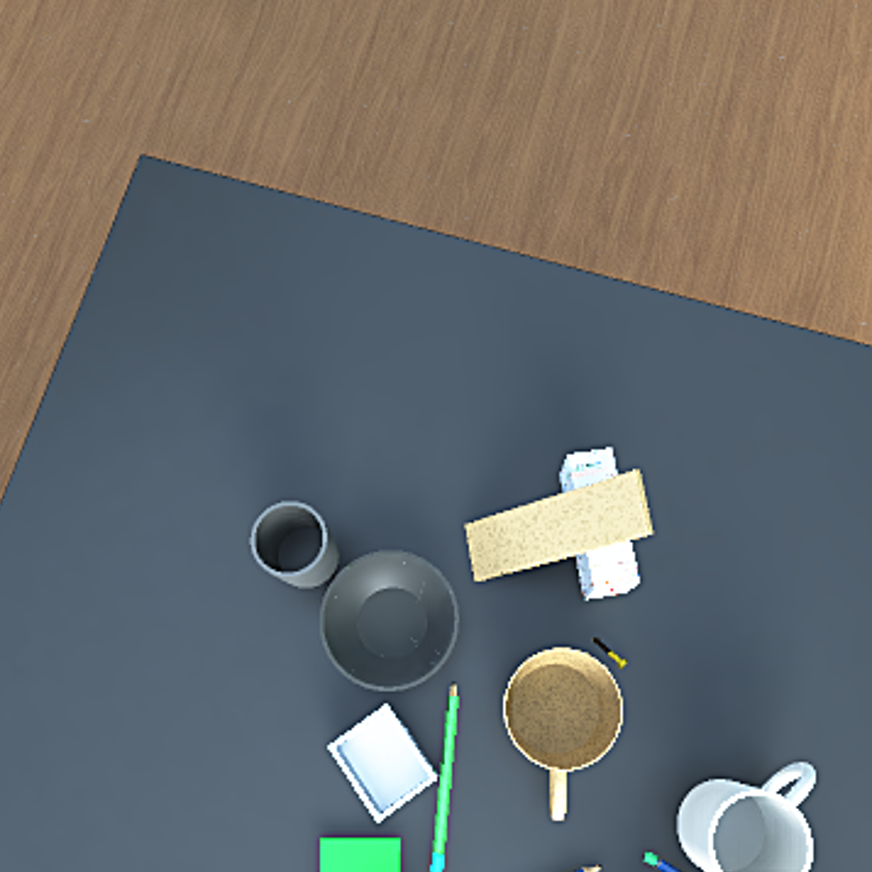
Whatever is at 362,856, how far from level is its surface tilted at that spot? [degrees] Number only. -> 0
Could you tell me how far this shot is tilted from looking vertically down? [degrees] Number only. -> 15
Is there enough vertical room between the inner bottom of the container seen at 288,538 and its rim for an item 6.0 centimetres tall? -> yep
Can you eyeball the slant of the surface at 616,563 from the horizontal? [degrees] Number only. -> 0
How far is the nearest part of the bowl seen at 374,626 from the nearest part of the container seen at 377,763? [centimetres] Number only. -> 1.0
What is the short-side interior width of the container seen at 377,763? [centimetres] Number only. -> 4.7
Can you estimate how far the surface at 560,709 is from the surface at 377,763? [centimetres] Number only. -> 15.1
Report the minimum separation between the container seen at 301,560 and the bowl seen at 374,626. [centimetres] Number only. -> 0.8
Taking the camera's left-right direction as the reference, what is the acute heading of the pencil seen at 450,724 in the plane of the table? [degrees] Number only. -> 84
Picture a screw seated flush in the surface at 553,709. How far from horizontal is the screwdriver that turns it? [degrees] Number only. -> 90
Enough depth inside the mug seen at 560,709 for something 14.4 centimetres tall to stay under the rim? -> nope
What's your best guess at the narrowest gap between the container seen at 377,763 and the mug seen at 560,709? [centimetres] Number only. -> 6.4
